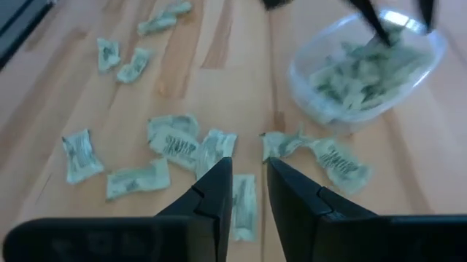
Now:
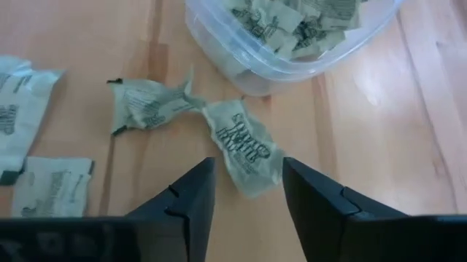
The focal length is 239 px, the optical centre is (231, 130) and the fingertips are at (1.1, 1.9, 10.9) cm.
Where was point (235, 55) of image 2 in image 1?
[323, 112]
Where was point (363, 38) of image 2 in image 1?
[410, 89]
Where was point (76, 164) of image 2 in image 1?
[249, 177]
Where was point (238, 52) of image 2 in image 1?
[325, 110]
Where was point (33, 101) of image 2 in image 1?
[227, 147]
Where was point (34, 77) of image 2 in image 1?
[227, 137]
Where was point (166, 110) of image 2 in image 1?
[290, 147]
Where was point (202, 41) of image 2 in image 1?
[303, 107]
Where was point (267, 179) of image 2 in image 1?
[357, 183]
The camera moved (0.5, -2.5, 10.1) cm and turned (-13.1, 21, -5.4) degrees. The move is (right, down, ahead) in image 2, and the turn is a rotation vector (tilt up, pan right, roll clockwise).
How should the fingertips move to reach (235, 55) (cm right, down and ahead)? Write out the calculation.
Match in image 1: (323, 112)
Lens distortion: small
Without the rotation = (323, 112) rotated by (13.1, -21, 5.4) degrees = (236, 62)
Disparity in y = 62 - 55 = 7 px, too small to triangulate
Depth ≈ 10.3 cm
Right of the camera = (x - centre x) · depth / focal length = (235 - 231) · 10.3 / 239 = 0.2 cm
Down from the camera = (y - centre y) · depth / focal length = (55 - 130) · 10.3 / 239 = -3.2 cm
Offset = (right, down, depth) - fingertips = (0.2, -3.2, 10.3) - (1.1, 1.9, 10.9) = (-0.9, -5.1, -0.6) cm
Would the fingertips close on that exact spot? no
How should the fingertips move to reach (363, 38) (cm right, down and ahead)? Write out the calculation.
Match in image 1: (410, 89)
Lens distortion: small
Without the rotation = (410, 89) rotated by (13.1, -21, 5.4) degrees = (309, 53)
Disparity in x = 309 - 363 = -54 px
Pixels from centre = 309 - 231 = 78 px
Depth = (focal length · move right - pixels from centre · move ahead) / disparity = (239 · 0.5 - 78 · 10.1) / (-54) = (119.5 - 787.8) / (-54) = -668.3 / (-54) = 12.4 cm
Right of the camera = (x - centre x) · depth / focal length = (363 - 231) · 12.4 / 239 = 6.8 cm
Down from the camera = (y - centre y) · depth / focal length = (38 - 130) · 12.4 / 239 = -4.8 cm
Offset = (right, down, depth) - fingertips = (6.8, -4.8, 12.4) - (1.1, 1.9, 10.9) = (5.7, -6.7, 1.5) cm
Would the fingertips close on that exact spot? no
